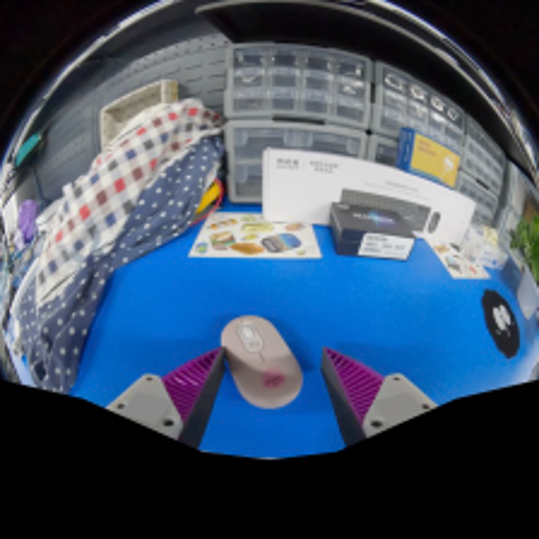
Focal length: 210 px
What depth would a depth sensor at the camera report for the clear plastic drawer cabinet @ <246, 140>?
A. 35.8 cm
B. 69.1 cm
A
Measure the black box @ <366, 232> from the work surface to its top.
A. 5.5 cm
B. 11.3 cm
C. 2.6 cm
A
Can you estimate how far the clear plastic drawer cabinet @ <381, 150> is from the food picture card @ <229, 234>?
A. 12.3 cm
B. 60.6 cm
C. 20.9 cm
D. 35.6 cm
D
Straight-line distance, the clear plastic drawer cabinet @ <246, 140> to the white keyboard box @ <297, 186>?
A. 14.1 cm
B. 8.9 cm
A
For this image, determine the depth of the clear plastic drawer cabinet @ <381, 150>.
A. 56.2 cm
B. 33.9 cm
B
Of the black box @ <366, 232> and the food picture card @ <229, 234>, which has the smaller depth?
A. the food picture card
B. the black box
B
